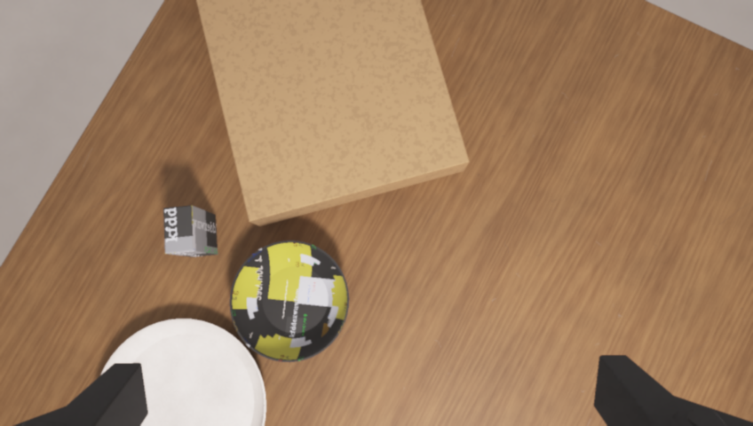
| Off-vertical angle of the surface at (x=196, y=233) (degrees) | 1 |
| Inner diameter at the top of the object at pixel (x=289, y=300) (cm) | 9 |
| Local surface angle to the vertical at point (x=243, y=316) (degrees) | 34 |
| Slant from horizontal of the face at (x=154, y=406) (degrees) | 0 |
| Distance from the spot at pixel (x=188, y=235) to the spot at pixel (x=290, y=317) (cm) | 10 |
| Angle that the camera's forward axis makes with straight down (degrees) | 8 |
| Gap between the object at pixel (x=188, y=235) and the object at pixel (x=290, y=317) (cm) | 3 |
